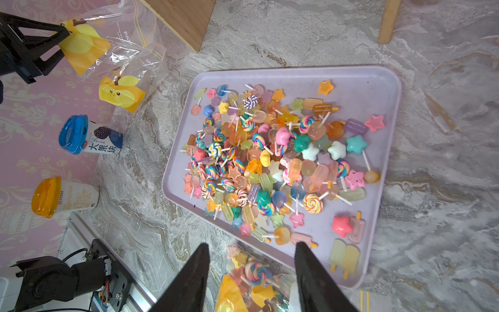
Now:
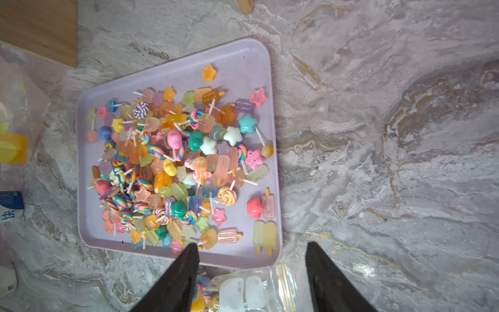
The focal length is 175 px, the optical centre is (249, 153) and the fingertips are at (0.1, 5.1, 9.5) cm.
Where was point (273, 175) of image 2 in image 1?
[371, 202]
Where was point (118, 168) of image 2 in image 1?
[217, 143]
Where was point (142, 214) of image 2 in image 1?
[225, 190]
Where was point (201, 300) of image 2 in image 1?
[268, 288]
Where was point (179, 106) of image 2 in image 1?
[285, 108]
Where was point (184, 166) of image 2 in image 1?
[279, 162]
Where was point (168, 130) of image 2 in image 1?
[278, 126]
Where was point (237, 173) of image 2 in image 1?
[332, 186]
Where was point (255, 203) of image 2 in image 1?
[344, 222]
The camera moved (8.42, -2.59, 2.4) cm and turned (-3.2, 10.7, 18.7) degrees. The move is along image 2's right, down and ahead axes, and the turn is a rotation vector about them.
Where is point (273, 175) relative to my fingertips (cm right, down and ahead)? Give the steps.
Match in image 1: (371, 202)
Lens distortion: small
With the camera's turn undone = (371, 202) rotated by (3.2, -10.7, -18.7) degrees = (334, 155)
Disparity in x = 334 − 273 = 61 px
Pixels from centre = 334 − 249 = 85 px
Depth = (focal length × move right − pixels from centre × move ahead) ÷ disparity = (175 × 8.42 − 85 × 2.4) ÷ 61 = (1473.5 − 204) ÷ 61 = 1269.5 ÷ 61 = 20.8 cm
Right of the camera ≈ 2.8 cm
Down from the camera ≈ 2.4 cm
From the fingertips = (right, down, depth) − fingertips = (2.8, 2.4, 20.8) − (0.1, 5.1, 9.5) = (2.7, -2.7, 11.3) cm
Between the fingers? no
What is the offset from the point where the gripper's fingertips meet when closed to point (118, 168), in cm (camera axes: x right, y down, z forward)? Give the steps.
Match in image 1: (217, 143)
Lens distortion: small
With the camera's turn undone = (217, 143) rotated by (3.2, -10.7, -18.7) degrees = (179, 149)
Disparity in x = 179 − 118 = 61 px
Pixels from centre = 179 − 249 = -70 px
Depth = (focal length × move right − pixels from centre × move ahead) ÷ disparity = (175 × 8.42 − (-70) × 2.4) ÷ 61 = (1473.5 − (-168)) ÷ 61 = 1641.5 ÷ 61 = 26.9 cm
Right of the camera = (x − centre x) × depth ÷ focal length = (118 − 249) × 26.9 ÷ 175 = -20.1 cm
Down from the camera = (y − centre y) × depth ÷ focal length = (168 − 153) × 26.9 ÷ 175 = 2.3 cm
From the fingertips = (right, down, depth) − fingertips = (-20.1, 2.3, 26.9) − (0.1, 5.1, 9.5) = (-20.2, -2.8, 17.4) cm
Between the fingers? no
